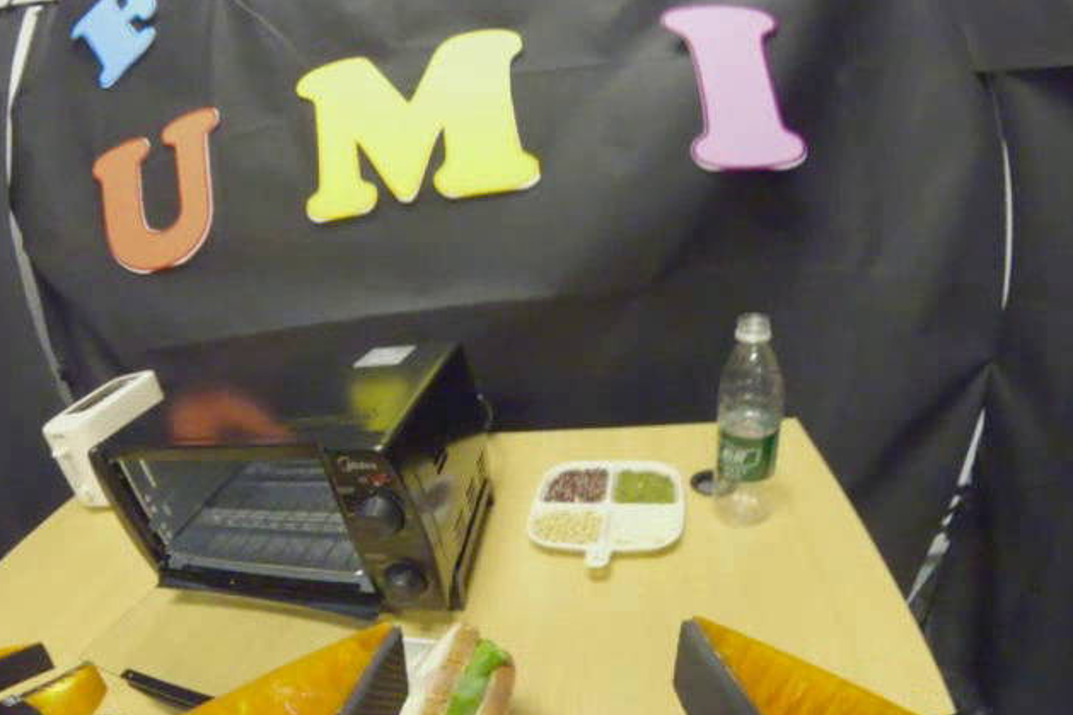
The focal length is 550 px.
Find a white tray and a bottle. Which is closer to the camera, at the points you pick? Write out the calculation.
White tray: at (623, 528), depth ≈ 52.1 cm
Bottle: at (753, 386), depth ≈ 46.7 cm
Compare the depths: 46.7 < 52.1
Closer to the camera: bottle
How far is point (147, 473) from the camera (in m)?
0.476
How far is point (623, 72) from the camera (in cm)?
59.8
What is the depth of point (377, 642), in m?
0.129
